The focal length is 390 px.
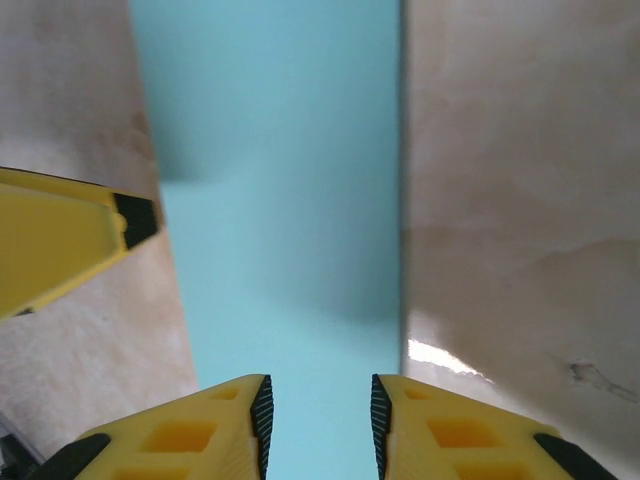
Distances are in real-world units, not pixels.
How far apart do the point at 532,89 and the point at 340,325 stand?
8.1 centimetres

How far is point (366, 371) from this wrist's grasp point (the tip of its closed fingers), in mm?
31

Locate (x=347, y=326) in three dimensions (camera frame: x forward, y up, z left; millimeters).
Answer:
(122, -25, -8)

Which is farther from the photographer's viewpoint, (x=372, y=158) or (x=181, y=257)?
(x=181, y=257)

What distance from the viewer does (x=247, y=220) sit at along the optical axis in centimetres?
13.9

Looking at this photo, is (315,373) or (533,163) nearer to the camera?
(533,163)

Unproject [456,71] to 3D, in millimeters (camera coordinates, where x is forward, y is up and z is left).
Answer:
(90, 40, -31)

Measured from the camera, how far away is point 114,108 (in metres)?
0.178

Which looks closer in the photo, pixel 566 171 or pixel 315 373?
pixel 566 171

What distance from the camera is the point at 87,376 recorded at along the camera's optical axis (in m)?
0.260

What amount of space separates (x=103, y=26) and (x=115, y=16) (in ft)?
0.036

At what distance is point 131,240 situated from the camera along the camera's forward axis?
6.12 inches

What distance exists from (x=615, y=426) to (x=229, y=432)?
0.268ft

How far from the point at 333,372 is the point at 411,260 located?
0.049 metres

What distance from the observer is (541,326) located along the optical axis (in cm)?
8.9

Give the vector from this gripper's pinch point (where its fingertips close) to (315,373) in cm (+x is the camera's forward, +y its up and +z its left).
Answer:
(4.1, -0.9, 0.2)

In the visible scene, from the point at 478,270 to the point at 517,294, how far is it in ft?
0.033

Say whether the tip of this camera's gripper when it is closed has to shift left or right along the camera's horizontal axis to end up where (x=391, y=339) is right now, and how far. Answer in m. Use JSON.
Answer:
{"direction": "right", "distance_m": 0.020}

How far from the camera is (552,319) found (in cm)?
8.7

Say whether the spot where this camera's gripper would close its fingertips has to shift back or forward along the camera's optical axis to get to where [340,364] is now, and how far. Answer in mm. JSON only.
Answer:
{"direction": "forward", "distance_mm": 33}

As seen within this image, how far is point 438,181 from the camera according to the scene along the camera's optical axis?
97 mm

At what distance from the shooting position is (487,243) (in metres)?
0.093

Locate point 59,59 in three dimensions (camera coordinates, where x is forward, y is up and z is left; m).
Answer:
(0.200, 0.095, 0.134)

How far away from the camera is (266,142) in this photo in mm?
127

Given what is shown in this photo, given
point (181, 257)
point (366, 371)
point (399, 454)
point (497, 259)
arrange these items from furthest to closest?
point (181, 257) > point (366, 371) > point (497, 259) > point (399, 454)

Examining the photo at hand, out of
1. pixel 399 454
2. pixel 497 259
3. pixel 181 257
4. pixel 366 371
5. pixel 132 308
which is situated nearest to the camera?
pixel 399 454

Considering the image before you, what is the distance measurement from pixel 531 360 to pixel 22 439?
1.636 ft
